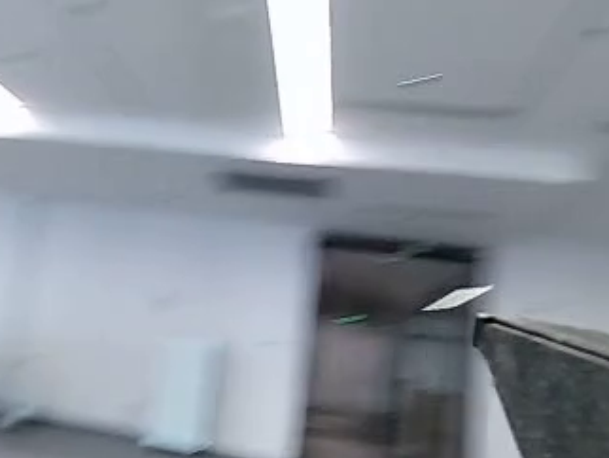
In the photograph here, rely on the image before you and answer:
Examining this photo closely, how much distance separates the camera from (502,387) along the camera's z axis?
91 millimetres

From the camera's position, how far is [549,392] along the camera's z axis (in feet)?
0.259

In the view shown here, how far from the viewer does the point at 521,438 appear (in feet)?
0.282

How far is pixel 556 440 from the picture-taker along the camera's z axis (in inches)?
3.03
